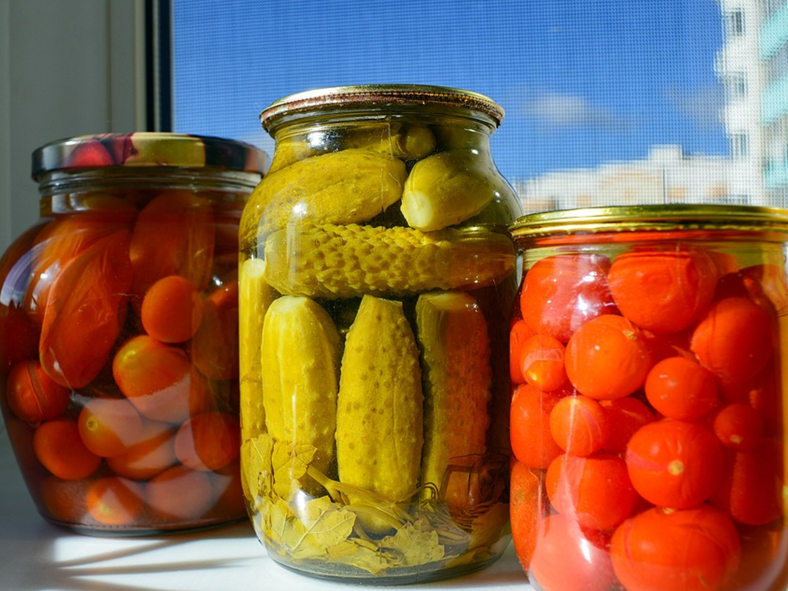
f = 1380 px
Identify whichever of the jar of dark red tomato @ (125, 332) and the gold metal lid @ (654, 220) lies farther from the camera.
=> Between the jar of dark red tomato @ (125, 332) and the gold metal lid @ (654, 220), the more distant from the lens is the jar of dark red tomato.
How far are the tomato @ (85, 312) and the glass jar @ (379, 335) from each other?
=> The straight-line distance between the tomato @ (85, 312) and the glass jar @ (379, 335) is 123 mm.
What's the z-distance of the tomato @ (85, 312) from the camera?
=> The distance between the camera and the tomato @ (85, 312) comes out to 505 mm.
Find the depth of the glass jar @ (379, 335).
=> The glass jar @ (379, 335) lies at roughly 444 mm from the camera.
